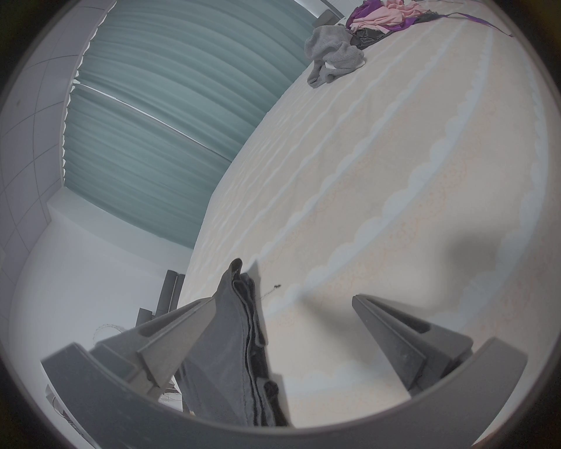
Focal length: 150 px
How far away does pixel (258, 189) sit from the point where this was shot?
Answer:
Close to 0.321 m.
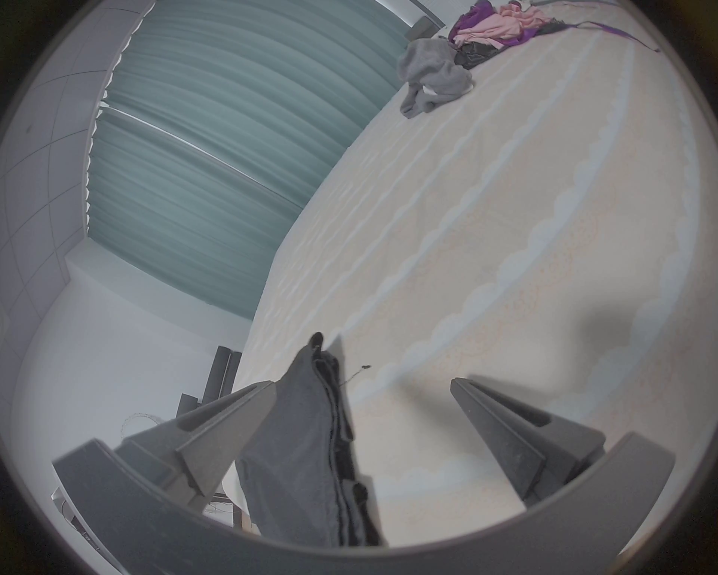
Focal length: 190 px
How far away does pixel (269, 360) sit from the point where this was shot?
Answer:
Close to 0.386 m.
